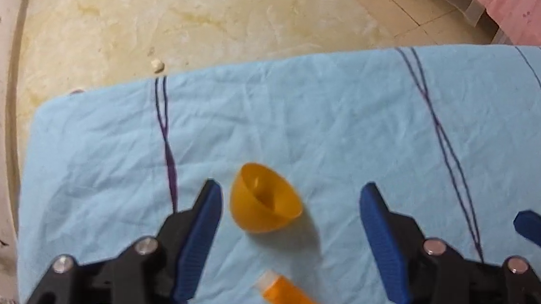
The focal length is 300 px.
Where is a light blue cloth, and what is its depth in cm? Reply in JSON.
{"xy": [338, 121], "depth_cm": 21.0}
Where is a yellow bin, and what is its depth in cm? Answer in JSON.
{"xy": [262, 205], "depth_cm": 14.8}
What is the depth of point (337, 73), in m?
0.228
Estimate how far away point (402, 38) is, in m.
1.277
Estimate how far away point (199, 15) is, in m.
1.286
